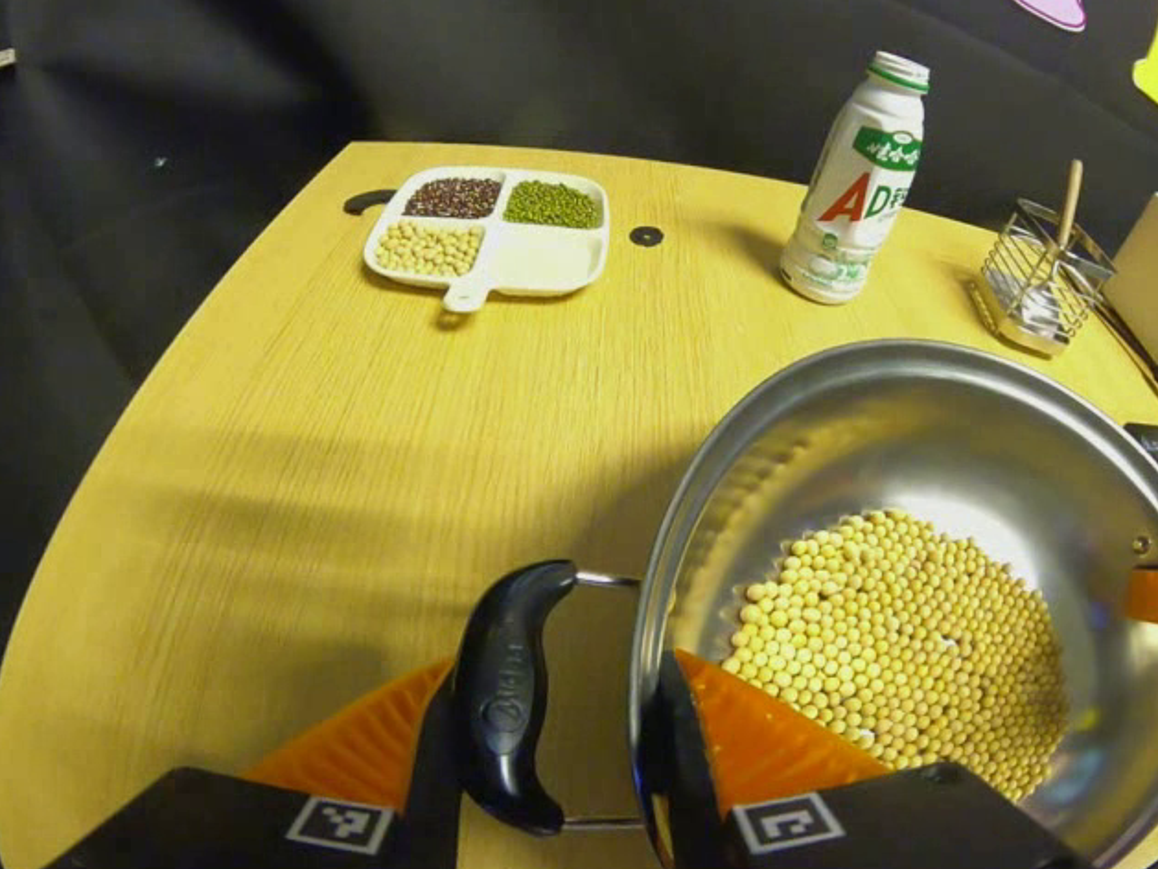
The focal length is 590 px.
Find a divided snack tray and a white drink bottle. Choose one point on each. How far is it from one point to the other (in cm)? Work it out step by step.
Divided snack tray: at (536, 258), depth ≈ 37.0 cm
White drink bottle: at (864, 172), depth ≈ 31.1 cm
Difference across the image ≈ 21.5 cm
Depth difference = 37.0 − 31.1 = 5.9 cm
Distance = √(difference across the image² + depth difference²) = √(21.5² + 5.9²) = 22.3 cm
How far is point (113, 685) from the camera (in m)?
0.161
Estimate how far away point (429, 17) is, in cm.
46.2
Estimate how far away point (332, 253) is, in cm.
38.2
